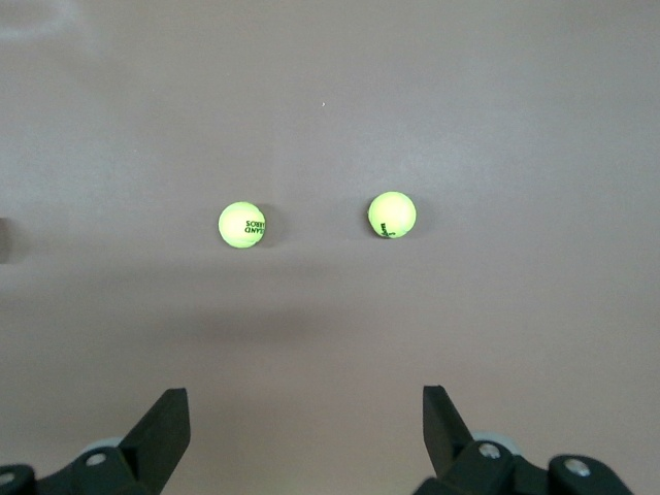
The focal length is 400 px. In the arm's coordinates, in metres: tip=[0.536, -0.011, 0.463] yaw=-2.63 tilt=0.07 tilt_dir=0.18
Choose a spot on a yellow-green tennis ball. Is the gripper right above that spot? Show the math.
Yellow-green tennis ball: at (393, 216)
Where the gripper would land: (343, 259)
Gap right in the picture: about 0.074 m
Gap up in the picture: about 0.068 m
Picture right, in the arm's axes = (cos(yaw), sin(yaw)) = (cos(-2.63), sin(-2.63)) = (-0.872, -0.490)
Picture up, in the arm's axes = (-sin(yaw), cos(yaw)) = (0.490, -0.872)
Move = gap right * picture right + gap up * picture up = 0.074 * (-0.872, -0.490) + 0.068 * (0.490, -0.872) = (-0.031, -0.096) m
New position = tip + move = (0.536, -0.011) + (-0.031, -0.096) = (0.505, -0.107) m
Length of the move = sqrt((-0.031)^2 + (-0.096)^2) = 0.101 m
Lined up (within 0.02 m)? 0.101 >= 0.02, so no
